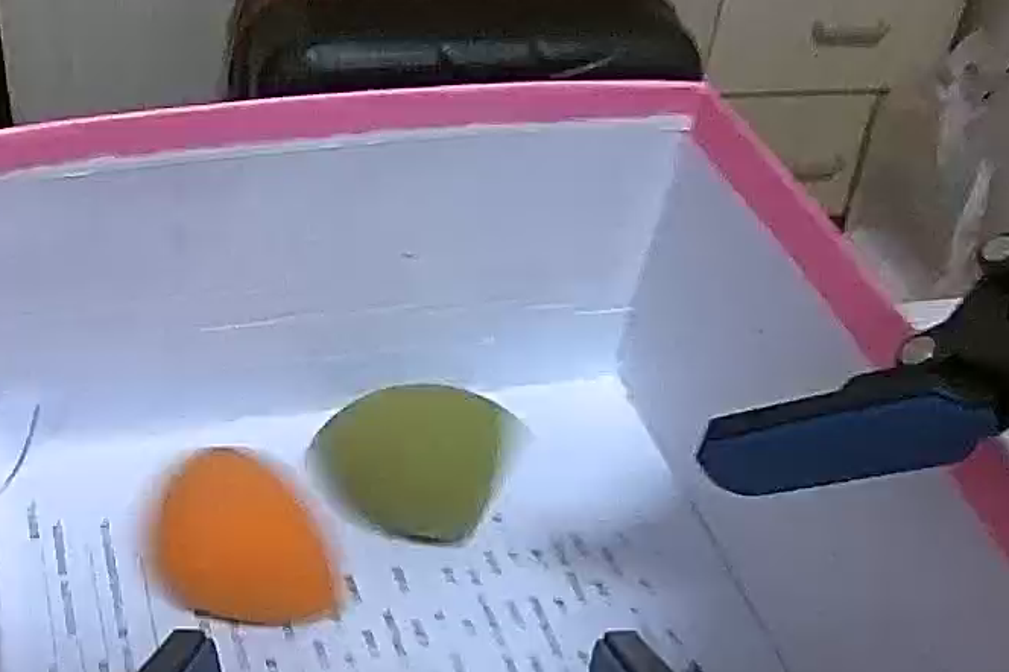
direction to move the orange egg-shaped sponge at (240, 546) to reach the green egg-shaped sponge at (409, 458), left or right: right
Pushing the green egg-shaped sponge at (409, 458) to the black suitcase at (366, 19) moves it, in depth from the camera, farther
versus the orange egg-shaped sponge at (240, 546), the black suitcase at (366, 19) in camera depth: farther
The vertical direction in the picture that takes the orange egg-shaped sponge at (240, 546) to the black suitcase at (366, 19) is up.
